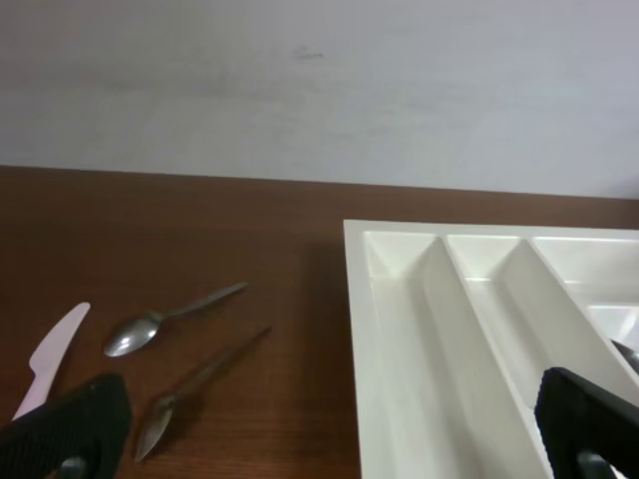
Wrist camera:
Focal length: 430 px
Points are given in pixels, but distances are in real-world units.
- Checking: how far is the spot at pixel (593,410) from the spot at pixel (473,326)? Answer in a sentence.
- distance from the spot at pixel (593,410) to the spot at pixel (473,326) is roughly 0.253 m
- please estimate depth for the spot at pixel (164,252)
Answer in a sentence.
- Looking through the camera, the spot at pixel (164,252) is about 0.453 m away.
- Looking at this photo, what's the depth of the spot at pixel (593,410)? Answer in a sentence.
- The camera sees the spot at pixel (593,410) at a depth of 0.074 m.
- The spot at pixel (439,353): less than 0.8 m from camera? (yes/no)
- Yes.
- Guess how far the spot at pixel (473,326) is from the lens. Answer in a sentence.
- The range from the camera to the spot at pixel (473,326) is 0.315 m.
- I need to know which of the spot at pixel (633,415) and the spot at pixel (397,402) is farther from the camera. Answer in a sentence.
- Between the spot at pixel (633,415) and the spot at pixel (397,402), the one lying at greater depth is the spot at pixel (397,402).
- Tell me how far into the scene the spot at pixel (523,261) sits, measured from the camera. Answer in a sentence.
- From the lens, the spot at pixel (523,261) is about 0.397 m away.
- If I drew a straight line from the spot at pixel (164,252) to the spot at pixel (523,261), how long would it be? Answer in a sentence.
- The straight-line distance between the spot at pixel (164,252) and the spot at pixel (523,261) is 0.356 m.
